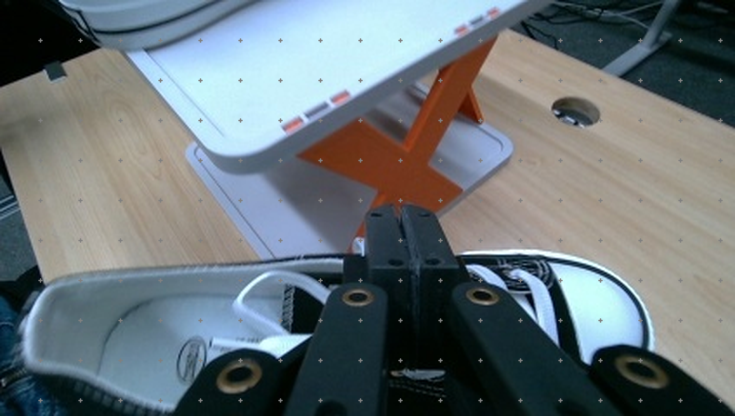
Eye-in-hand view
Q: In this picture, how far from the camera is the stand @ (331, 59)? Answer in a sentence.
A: It's roughly 197 mm from the lens.
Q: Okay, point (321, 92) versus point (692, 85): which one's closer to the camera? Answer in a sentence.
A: Point (321, 92) is nearer.
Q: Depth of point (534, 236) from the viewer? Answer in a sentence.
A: That's 319 mm.
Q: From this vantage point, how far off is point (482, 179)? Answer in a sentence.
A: Its depth is about 353 mm.
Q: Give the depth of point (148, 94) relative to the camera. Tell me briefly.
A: Estimated at 481 mm.
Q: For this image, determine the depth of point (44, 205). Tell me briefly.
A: About 379 mm from the camera.
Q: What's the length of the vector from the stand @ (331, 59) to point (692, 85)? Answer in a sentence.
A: That's roughly 1755 mm.
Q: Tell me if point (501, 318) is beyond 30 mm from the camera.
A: yes
